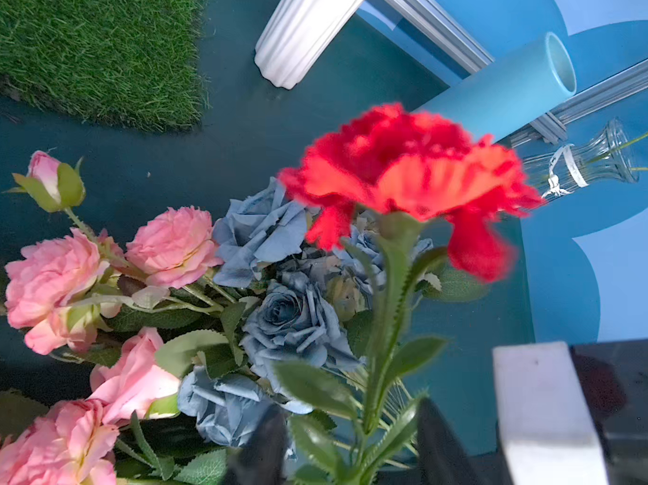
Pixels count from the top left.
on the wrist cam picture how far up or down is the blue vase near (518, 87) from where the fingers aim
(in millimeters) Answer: Up 58 mm.
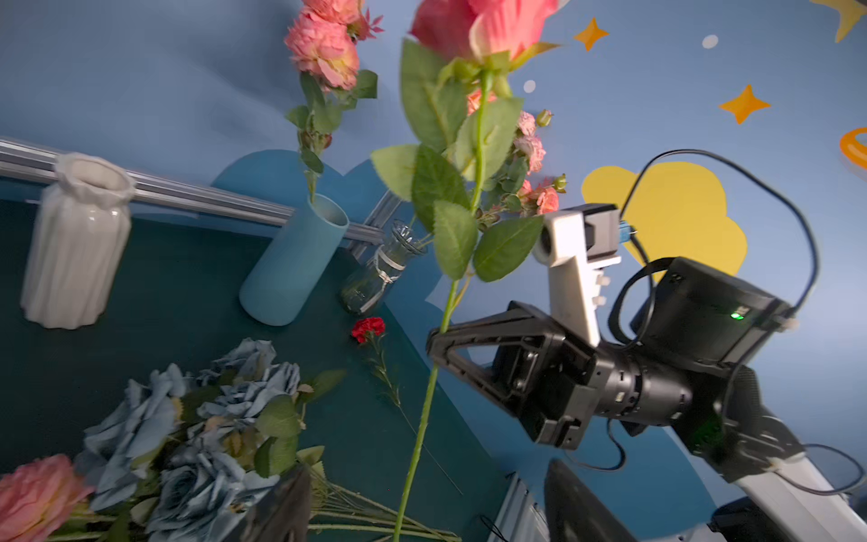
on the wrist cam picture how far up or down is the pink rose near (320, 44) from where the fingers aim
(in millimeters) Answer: Up 160 mm.
